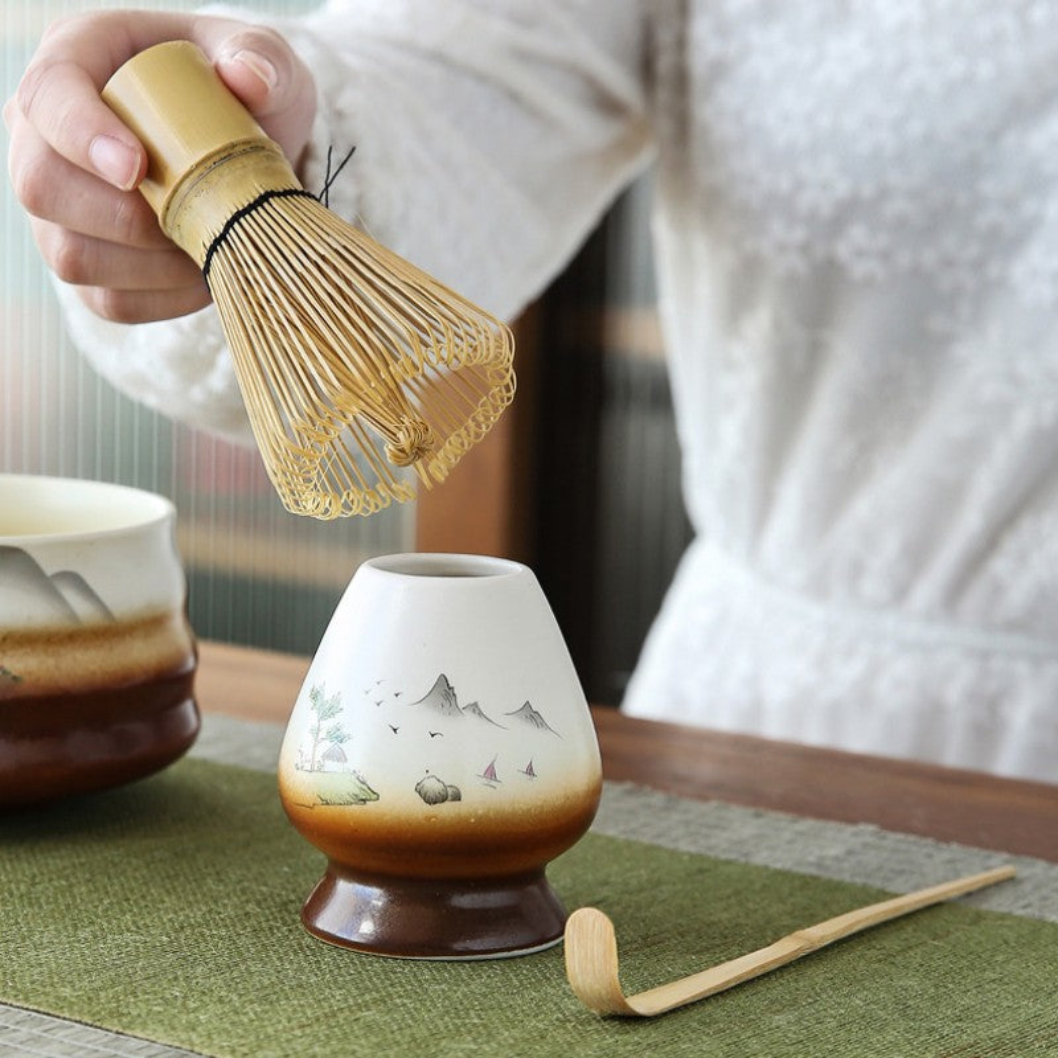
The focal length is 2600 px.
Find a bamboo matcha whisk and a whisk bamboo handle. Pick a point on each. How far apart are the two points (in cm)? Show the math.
Bamboo matcha whisk: at (310, 303), depth: about 54.7 cm
Whisk bamboo handle: at (195, 142), depth: about 55.6 cm
Difference across the image: about 4.3 cm
Depth difference = 55.6 - 54.7 = 0.9 cm
Total distance = sqrt(difference across the image^2 + depth difference^2) = sqrt(4.3^2 + 0.9^2) = 4.4 cm
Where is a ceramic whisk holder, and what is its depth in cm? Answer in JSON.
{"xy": [438, 761], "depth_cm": 53.5}
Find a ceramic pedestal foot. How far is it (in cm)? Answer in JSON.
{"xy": [434, 914], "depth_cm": 54.5}
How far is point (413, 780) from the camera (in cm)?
53.4
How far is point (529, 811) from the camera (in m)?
0.539
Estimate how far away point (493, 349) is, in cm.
55.4
